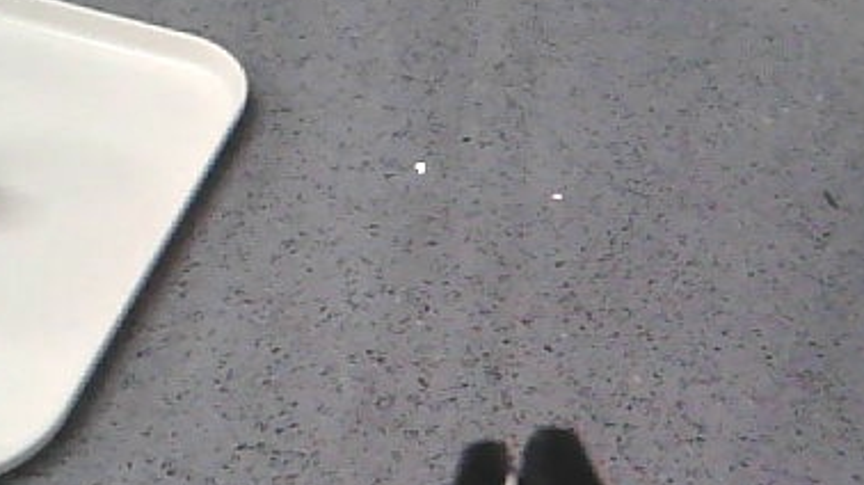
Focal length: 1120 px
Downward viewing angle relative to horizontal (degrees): 47
